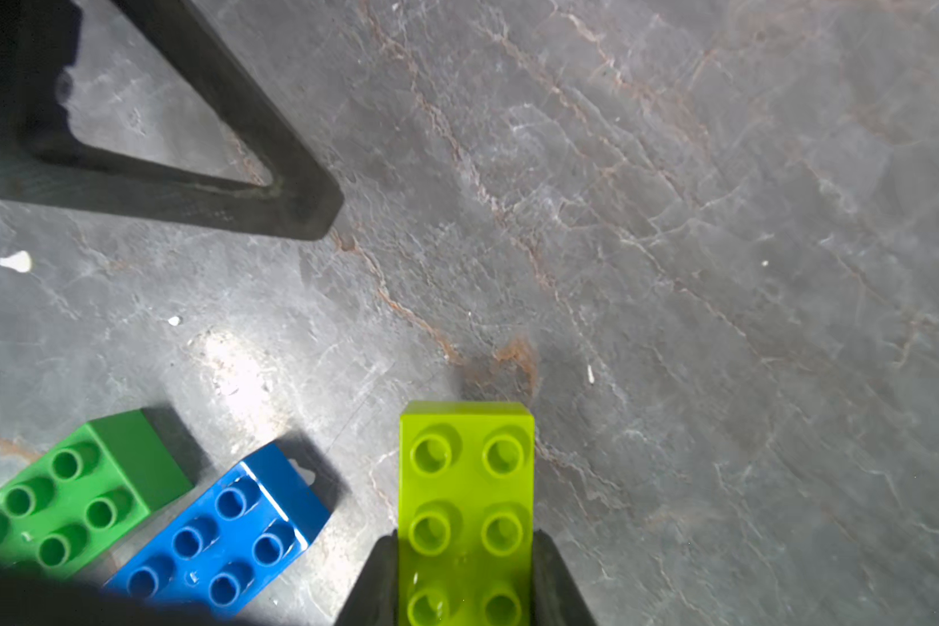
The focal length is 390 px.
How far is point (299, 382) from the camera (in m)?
0.132
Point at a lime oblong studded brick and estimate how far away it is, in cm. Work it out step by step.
Location: (109, 476)
Endpoints: (29, 465), (95, 557)
Size in pixels = sqrt((95 - 29)**2 + (557 - 465)**2) = 113 px
True size ~ 3.1 cm
Distance = focal length * true size / size in pixels = 390 * 3.1 / 113 = 10.7 cm
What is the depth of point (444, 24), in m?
0.133
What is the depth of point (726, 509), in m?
0.135
